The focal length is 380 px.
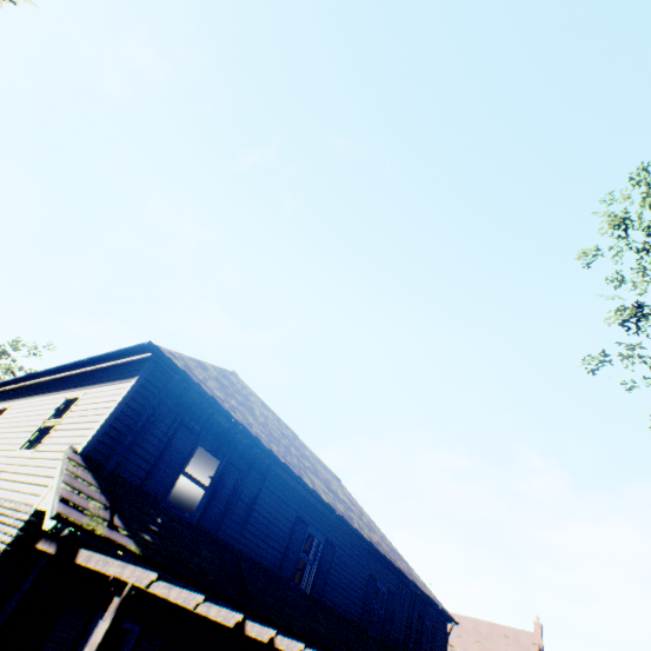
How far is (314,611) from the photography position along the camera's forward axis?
10.6 meters

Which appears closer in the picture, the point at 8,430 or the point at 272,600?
the point at 272,600

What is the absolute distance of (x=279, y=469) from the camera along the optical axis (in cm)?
1080

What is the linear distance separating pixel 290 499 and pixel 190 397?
4.64 m

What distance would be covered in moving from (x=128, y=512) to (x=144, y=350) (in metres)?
3.18

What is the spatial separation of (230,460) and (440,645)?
16.4m

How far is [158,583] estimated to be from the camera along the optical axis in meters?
5.21

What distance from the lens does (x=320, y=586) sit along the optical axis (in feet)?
37.9

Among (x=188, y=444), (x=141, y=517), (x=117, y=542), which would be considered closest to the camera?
(x=117, y=542)

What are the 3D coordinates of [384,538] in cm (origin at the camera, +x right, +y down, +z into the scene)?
(293, 1067, 1868)

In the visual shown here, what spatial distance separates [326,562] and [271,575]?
2673mm

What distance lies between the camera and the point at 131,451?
7.68m

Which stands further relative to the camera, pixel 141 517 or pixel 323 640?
pixel 323 640

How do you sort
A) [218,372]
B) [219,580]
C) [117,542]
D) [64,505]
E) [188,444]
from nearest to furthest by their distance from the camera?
[64,505]
[117,542]
[219,580]
[188,444]
[218,372]

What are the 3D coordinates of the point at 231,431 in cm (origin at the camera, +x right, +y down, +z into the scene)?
(-248, 278, 984)

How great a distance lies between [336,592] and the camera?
1214cm

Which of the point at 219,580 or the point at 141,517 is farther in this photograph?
the point at 219,580

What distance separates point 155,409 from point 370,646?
1094 centimetres

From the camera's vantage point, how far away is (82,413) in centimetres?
824

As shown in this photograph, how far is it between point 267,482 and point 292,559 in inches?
96.5

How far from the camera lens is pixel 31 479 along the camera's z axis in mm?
7158

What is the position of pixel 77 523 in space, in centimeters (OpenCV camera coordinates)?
(-374, 298, 563)

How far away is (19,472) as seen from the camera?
7691 mm
